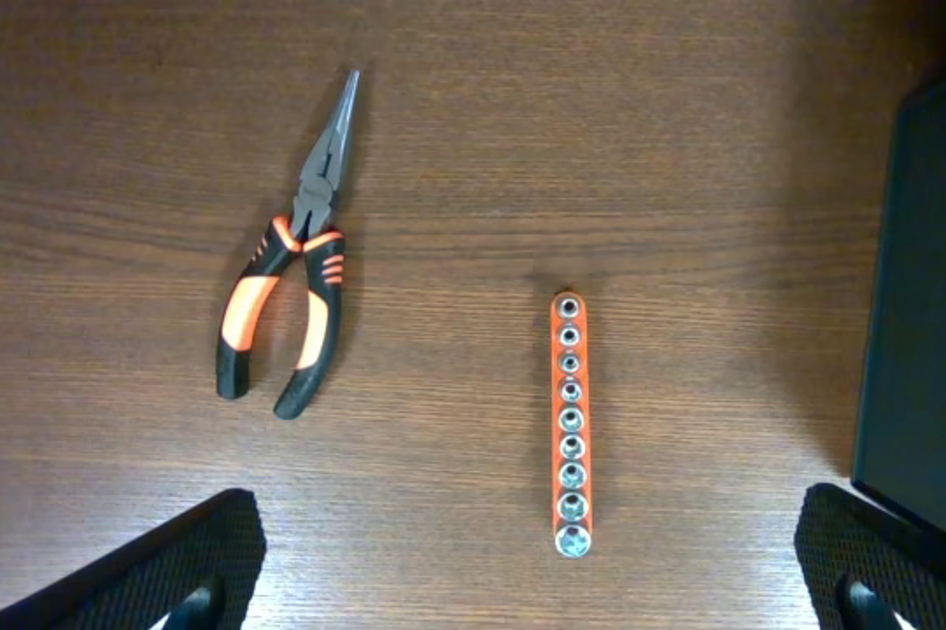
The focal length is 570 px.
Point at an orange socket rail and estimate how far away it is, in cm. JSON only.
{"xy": [573, 504], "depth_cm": 26.2}
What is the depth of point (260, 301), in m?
0.268
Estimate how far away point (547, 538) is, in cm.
28.0
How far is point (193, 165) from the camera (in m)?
0.278
